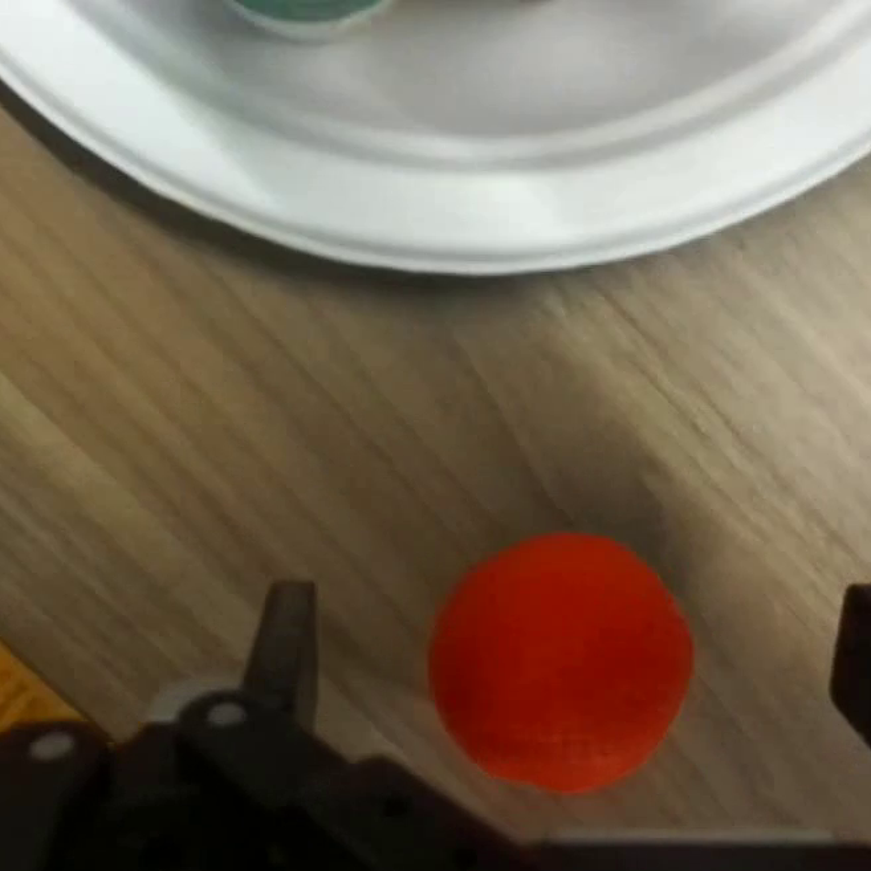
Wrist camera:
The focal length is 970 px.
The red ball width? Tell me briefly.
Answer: Approximately 4.3 cm.
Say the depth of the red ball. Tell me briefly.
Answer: 15.2 cm or so.
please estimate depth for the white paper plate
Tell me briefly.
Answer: 15.9 cm from the camera.
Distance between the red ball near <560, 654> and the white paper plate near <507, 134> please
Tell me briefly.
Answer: Best guess: 8.4 cm.
